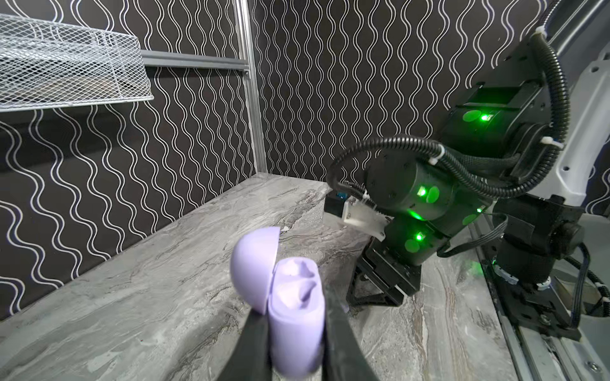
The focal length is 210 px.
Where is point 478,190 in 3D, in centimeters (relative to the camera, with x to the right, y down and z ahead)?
(15.7, 1.0, 18.7)

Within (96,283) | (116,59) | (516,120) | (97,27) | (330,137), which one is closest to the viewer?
(516,120)

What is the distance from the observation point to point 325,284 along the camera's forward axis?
15.05 inches

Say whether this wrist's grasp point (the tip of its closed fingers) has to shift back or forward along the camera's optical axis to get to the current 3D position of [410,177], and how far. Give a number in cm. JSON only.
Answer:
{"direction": "forward", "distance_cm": 8.9}

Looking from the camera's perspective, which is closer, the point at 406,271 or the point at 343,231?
the point at 406,271

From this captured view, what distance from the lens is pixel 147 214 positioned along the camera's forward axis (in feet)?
1.89

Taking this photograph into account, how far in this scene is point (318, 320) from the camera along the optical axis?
6.9 centimetres

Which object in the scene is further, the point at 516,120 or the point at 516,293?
the point at 516,293

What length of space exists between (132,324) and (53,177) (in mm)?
320

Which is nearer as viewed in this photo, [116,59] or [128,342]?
[128,342]

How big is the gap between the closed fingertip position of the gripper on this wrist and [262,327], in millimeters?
24

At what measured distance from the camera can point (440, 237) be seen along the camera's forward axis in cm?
22.9

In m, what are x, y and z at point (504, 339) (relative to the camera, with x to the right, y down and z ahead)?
(0.273, 0.202, 0.285)

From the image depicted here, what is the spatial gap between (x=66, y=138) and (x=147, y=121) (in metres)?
0.16

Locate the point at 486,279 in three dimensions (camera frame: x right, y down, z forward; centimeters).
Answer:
(32.5, 16.6, 37.1)

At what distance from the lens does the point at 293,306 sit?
7.1cm

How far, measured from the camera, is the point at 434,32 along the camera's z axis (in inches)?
20.85

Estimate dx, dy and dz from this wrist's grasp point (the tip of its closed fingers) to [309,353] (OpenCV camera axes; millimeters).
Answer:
(4, 2, -26)

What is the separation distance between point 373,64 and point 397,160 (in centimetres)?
52.6

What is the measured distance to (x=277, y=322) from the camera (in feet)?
0.22

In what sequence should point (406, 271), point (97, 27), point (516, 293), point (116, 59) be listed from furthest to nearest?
point (97, 27) > point (116, 59) > point (516, 293) > point (406, 271)

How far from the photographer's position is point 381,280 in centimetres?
25.4

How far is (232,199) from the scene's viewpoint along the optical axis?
2.292 ft

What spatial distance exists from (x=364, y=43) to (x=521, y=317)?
63.9 cm

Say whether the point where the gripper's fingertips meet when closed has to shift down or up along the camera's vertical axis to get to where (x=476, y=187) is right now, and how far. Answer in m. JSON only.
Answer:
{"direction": "up", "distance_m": 0.043}

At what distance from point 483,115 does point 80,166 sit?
691 mm

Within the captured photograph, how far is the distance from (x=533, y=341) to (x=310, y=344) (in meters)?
0.40
